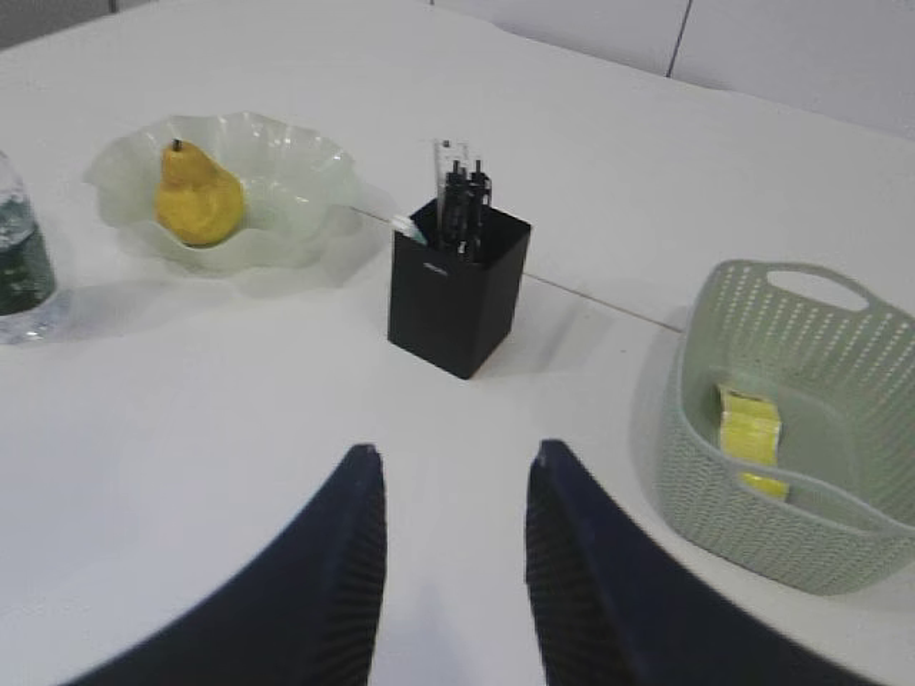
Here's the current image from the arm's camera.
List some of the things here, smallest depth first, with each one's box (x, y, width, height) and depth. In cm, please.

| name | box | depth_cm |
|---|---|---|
| clear plastic bottle | [0, 151, 67, 192] | 47.8 |
| black pen holder | [389, 200, 143, 179] | 48.3 |
| green plastic basket | [658, 260, 257, 335] | 48.7 |
| yellow sponge | [718, 384, 70, 116] | 48.9 |
| black pen | [439, 160, 30, 93] | 49.8 |
| black pen | [463, 159, 29, 103] | 50.3 |
| yellow pear | [156, 139, 88, 108] | 56.5 |
| translucent scalloped bowl | [86, 113, 270, 160] | 67.0 |

